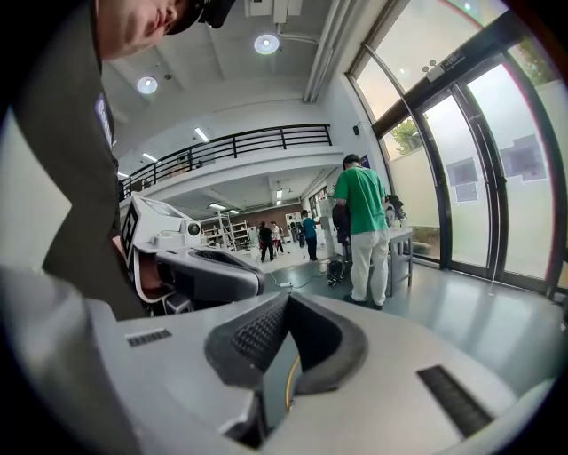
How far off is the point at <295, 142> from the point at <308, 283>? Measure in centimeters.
332.3 cm.
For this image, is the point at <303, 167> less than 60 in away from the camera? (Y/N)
N.
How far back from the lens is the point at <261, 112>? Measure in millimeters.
2903 mm.
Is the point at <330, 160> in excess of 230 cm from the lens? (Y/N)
Y.
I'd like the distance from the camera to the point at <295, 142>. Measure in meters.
3.148 m.
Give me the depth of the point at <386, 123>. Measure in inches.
68.3 in.
